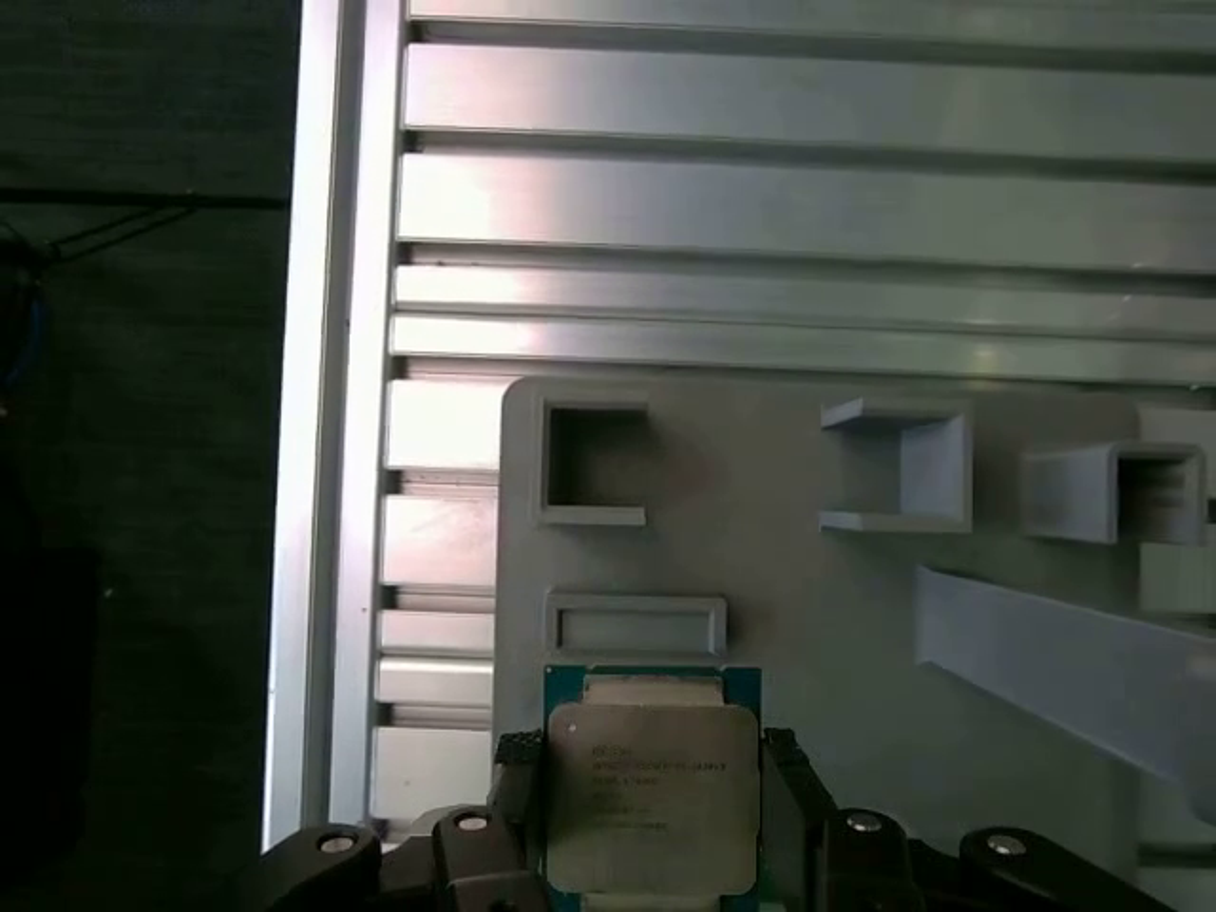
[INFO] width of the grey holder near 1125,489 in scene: 0.03m
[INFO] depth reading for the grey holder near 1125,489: 0.24m
